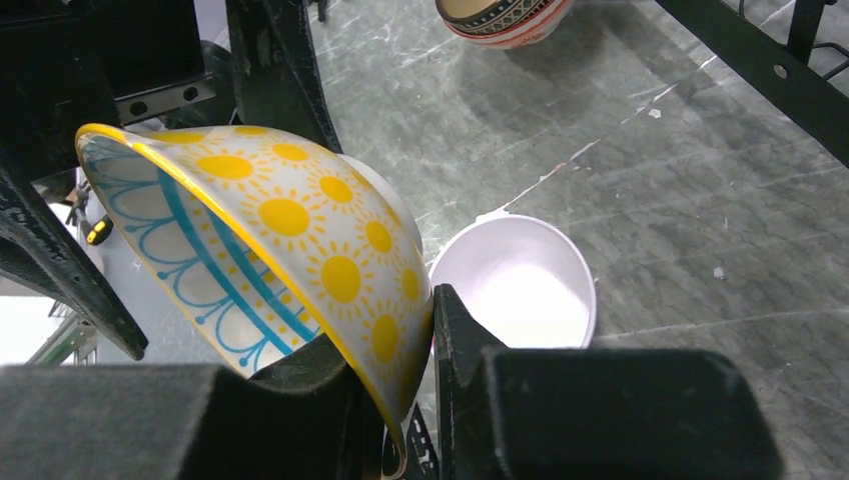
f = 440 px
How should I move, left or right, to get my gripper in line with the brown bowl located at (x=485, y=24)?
right

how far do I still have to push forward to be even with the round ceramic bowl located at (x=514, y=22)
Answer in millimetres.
216

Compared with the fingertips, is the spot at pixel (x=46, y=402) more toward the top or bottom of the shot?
bottom

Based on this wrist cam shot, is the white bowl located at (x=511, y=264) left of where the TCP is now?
no

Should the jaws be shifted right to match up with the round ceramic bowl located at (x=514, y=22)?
yes

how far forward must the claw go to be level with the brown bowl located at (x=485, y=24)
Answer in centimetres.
21.8

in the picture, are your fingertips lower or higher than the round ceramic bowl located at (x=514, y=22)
lower

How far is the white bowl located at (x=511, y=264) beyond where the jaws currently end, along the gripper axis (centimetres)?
10.1

